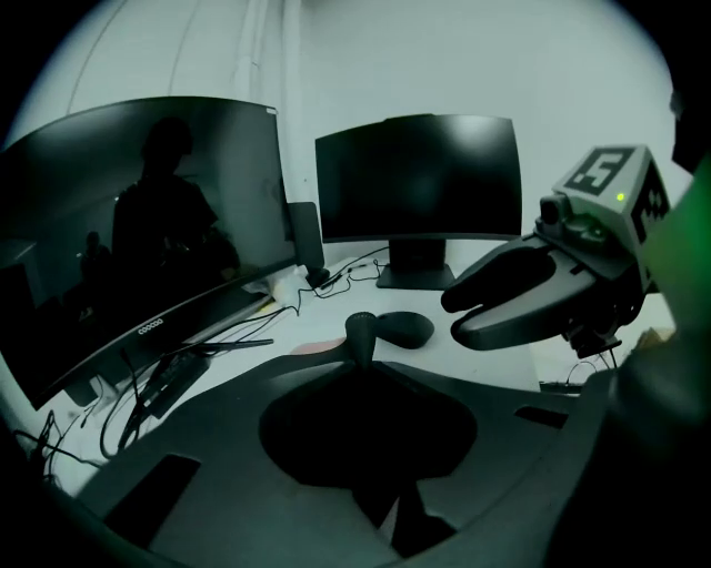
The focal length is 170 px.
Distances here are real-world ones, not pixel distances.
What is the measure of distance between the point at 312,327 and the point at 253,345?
11.5 centimetres

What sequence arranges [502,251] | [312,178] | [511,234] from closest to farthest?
[502,251] < [511,234] < [312,178]

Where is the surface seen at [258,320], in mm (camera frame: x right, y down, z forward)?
(-227, 87, 339)

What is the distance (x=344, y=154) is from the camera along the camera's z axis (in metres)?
0.387

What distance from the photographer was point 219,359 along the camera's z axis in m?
0.232

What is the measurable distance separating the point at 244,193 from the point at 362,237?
0.973ft

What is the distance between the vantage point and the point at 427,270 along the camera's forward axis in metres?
0.482

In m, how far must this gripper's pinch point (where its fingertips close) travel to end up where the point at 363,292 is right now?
0.322

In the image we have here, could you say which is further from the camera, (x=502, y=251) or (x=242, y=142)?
(x=242, y=142)

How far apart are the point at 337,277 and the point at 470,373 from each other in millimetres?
425

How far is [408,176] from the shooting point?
36.0cm

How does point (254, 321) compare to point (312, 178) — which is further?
point (312, 178)

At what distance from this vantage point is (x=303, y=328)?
0.311 meters

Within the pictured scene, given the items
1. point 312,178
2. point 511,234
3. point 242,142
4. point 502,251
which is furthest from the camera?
point 312,178

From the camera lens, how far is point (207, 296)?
0.221 metres

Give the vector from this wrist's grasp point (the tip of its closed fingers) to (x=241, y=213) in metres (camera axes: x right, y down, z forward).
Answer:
(-0.218, -0.175, 0.142)

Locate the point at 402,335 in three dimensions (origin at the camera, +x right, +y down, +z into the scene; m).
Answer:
(0.066, 0.082, 0.243)

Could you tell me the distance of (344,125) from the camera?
0.545 metres

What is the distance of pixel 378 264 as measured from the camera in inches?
23.80

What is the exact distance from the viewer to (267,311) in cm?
37.2

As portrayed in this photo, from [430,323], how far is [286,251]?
0.318 meters

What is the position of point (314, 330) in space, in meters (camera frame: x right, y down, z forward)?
(-0.084, 0.092, 0.306)

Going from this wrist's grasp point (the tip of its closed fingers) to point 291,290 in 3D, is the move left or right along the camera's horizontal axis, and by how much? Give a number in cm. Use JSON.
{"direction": "left", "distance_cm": 16.4}

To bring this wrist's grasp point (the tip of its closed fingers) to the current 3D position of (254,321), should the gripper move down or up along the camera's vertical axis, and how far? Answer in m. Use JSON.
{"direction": "down", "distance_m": 0.035}

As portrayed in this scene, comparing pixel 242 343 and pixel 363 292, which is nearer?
pixel 242 343

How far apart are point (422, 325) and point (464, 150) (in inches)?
16.09

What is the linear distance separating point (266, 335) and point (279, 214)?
24.6cm
